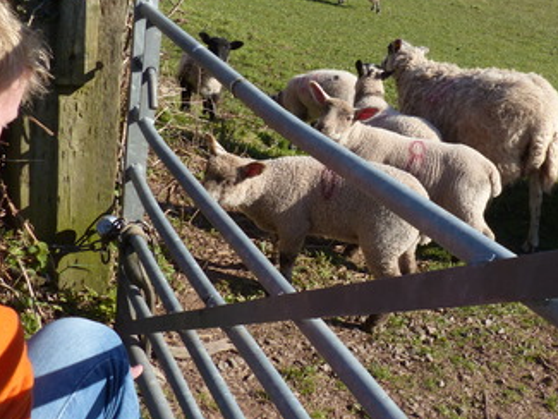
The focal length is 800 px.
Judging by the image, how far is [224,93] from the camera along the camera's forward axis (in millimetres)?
8886

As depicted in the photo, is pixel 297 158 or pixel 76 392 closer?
pixel 76 392

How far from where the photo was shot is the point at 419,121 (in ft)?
21.3

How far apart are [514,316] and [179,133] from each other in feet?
8.58

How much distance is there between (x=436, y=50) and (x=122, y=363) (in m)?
13.4

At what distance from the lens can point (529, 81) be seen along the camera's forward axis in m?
6.89

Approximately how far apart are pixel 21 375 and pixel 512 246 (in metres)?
5.60

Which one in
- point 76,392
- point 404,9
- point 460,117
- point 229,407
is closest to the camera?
point 76,392

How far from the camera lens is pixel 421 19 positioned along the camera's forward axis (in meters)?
18.5

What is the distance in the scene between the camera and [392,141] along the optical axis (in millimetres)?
5783

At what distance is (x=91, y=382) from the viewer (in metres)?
1.92

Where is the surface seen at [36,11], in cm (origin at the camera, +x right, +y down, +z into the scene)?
(-91, -75, 309)

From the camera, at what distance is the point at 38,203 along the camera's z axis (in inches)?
138

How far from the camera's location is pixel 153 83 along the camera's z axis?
2.87 meters

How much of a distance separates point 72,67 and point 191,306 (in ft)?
5.26

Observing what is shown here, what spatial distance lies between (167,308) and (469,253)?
186 cm

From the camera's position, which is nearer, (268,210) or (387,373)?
(387,373)

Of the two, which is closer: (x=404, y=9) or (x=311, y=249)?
(x=311, y=249)

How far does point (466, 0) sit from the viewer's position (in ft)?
71.2

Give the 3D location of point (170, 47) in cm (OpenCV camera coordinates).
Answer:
(-144, -218, 1081)

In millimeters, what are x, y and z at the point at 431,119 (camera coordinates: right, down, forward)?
(1441, -850, 7403)

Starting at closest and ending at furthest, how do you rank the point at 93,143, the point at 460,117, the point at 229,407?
the point at 229,407, the point at 93,143, the point at 460,117

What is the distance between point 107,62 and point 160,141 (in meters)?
0.66
